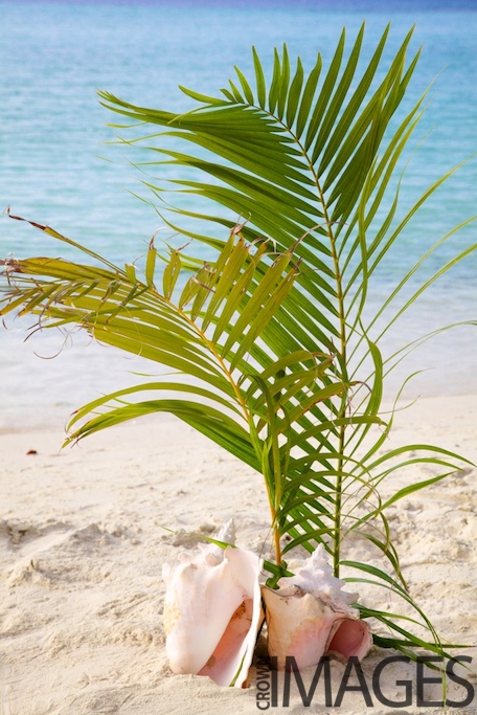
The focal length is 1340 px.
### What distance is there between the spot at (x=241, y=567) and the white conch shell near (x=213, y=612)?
0.07 m.

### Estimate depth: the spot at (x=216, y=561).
1.74 m.

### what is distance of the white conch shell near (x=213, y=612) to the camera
1.71 m.

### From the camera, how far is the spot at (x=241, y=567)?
1.72 m.

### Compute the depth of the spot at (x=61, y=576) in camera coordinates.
2.12 m.

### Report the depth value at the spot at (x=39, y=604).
2.02 m.

